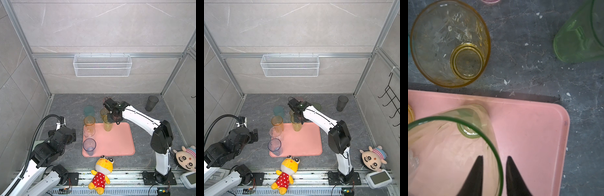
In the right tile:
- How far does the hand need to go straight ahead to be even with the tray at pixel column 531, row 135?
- 10.0 cm
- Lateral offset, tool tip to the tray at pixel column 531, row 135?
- right by 7.5 cm
